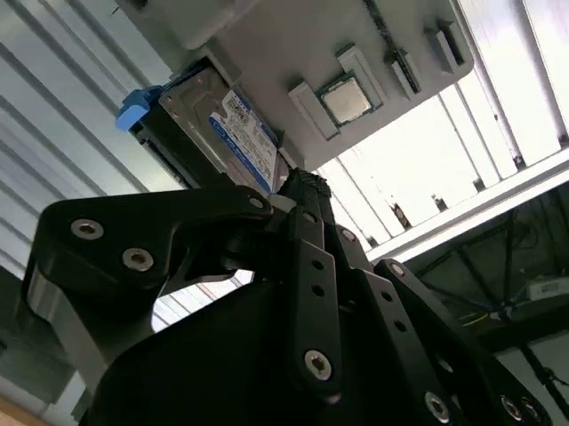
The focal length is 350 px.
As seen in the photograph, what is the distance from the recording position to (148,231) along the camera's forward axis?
84 millimetres

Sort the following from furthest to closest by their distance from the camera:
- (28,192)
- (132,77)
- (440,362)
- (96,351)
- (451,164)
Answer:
(28,192)
(451,164)
(132,77)
(440,362)
(96,351)

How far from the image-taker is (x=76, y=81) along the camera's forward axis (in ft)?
1.007

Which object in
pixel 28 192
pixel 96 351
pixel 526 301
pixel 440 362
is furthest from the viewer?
pixel 526 301

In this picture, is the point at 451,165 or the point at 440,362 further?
the point at 451,165

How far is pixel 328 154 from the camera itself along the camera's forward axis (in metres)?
0.327

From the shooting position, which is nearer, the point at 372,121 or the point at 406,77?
the point at 406,77

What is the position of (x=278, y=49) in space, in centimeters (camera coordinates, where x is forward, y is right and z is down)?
(28.2, -0.4, -13.0)

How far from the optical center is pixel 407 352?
78 millimetres

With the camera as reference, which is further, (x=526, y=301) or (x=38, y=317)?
(x=526, y=301)

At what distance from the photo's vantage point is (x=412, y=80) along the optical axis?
267 millimetres

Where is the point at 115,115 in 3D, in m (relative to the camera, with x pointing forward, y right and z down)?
(0.322, -0.155, -0.087)

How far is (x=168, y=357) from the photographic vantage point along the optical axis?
63 mm

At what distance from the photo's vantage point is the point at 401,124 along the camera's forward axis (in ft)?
1.044

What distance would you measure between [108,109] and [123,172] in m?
0.063

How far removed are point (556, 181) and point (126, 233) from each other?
39.9 centimetres

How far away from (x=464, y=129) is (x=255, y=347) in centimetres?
31.6

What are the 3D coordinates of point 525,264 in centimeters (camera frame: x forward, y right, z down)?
(138.0, 96.1, 21.7)

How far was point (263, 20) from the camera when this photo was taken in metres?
0.272

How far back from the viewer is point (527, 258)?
1368 mm

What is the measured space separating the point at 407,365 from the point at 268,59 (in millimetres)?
266

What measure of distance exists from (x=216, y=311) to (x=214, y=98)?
0.178 metres

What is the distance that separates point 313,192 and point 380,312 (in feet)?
0.239
